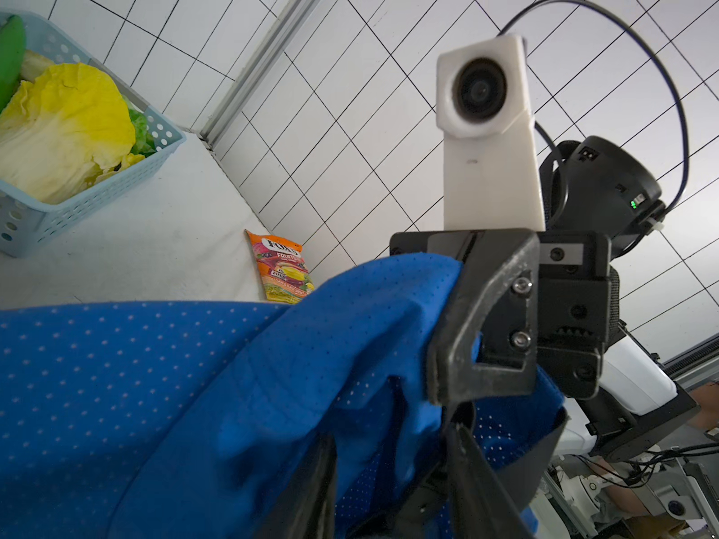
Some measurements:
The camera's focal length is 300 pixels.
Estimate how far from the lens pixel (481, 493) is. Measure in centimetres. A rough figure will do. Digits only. 6
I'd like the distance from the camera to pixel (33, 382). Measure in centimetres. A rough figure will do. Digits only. 7
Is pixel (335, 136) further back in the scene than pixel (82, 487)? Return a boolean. True
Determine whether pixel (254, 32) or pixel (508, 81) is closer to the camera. pixel (508, 81)
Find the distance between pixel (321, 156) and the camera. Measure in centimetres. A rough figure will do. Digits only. 69
